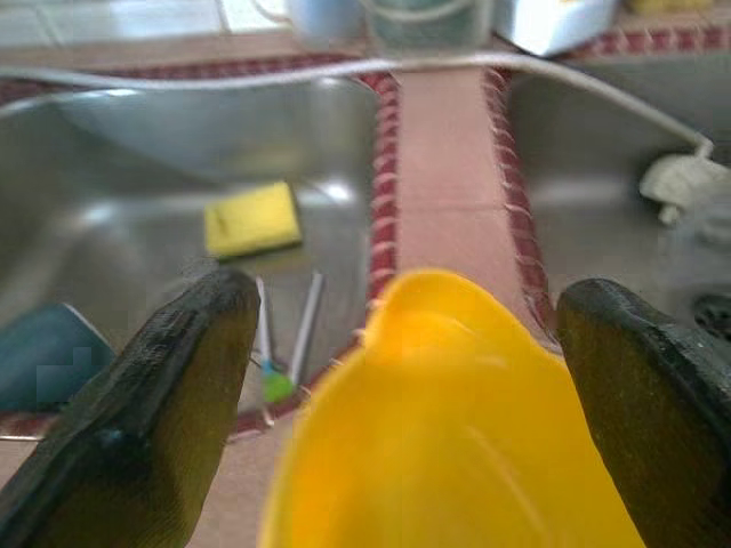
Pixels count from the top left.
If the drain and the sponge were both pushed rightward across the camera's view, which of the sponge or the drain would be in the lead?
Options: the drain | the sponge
the drain
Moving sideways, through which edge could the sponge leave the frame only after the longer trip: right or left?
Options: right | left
right
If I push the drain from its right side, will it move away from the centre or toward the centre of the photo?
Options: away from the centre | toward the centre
toward the centre
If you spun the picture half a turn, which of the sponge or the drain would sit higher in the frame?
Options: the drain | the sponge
the drain
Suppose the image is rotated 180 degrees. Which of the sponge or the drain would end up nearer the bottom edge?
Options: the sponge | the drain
the sponge
